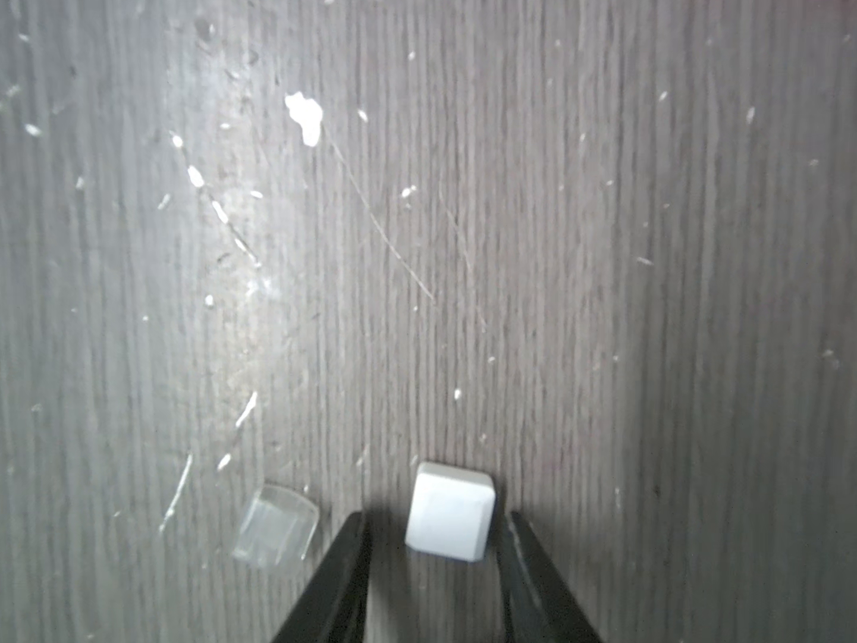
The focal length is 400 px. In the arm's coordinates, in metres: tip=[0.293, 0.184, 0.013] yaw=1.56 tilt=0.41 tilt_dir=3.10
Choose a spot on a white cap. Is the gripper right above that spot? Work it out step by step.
White cap: pixel (449, 514)
Spot straight below the gripper: (445, 531)
Gap right in the image ≈ 0.001 m
Gap up in the image ≈ 0.006 m
Image right, in the arm's axes = (cos(yaw), sin(yaw)) = (cos(1.56), sin(1.56)) = (0.011, 1.000)
Image up, in the arm's axes = (-sin(yaw), cos(yaw)) = (-1.000, 0.011)
Move = gap right · image right + gap up · image up = 0.001 · (0.011, 1.000) + 0.006 · (-1.000, 0.011) = (-0.006, 0.001) m
Target = tip + move = (0.293, 0.184) + (-0.006, 0.001) = (0.287, 0.185) m
Length of the move = √((-0.006)² + 0.001²) = 0.006 m
Lined up (within 0.02 m)? 0.006 < 0.02, so yes
